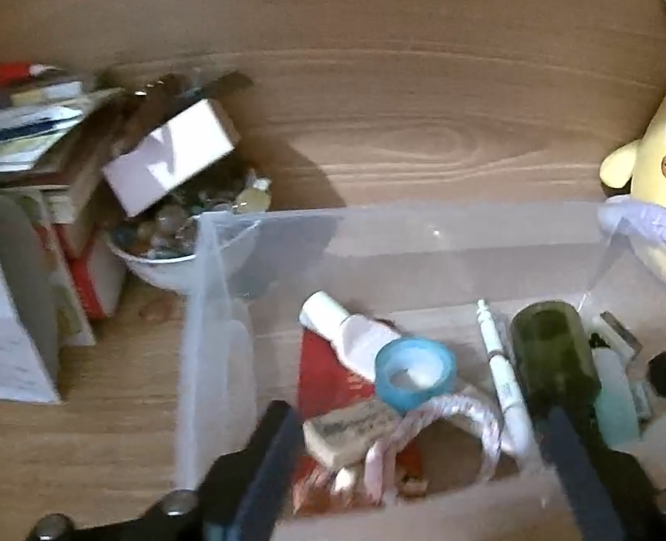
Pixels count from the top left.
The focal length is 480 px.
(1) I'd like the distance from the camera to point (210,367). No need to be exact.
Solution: 18 cm
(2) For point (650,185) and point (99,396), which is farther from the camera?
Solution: Point (650,185)
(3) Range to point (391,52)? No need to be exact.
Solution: 30 cm
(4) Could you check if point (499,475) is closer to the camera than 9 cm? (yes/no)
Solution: No
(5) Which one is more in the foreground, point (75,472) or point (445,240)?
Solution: Point (75,472)
